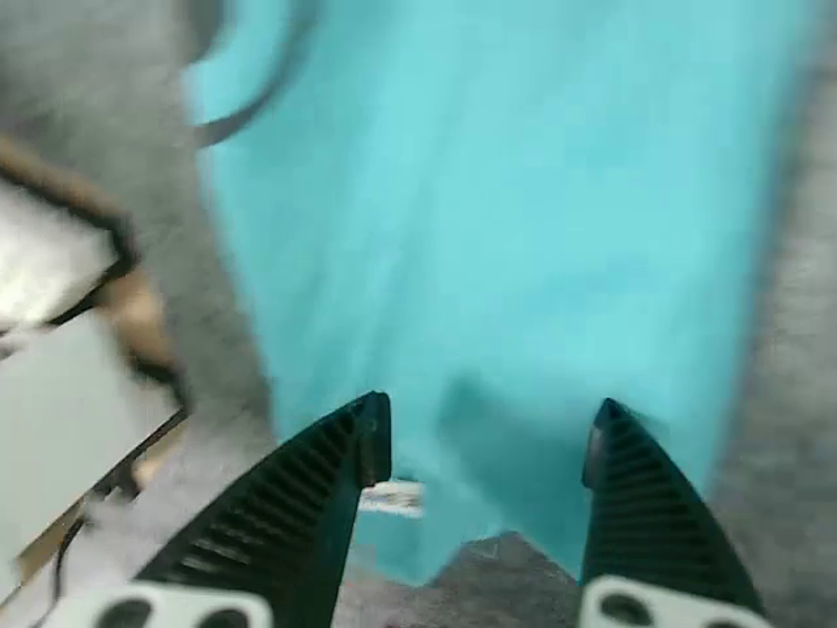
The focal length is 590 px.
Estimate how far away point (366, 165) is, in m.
0.144
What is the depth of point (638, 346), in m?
0.143
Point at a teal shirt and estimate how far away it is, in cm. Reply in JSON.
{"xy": [497, 236], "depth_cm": 14.2}
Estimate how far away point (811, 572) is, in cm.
16.0
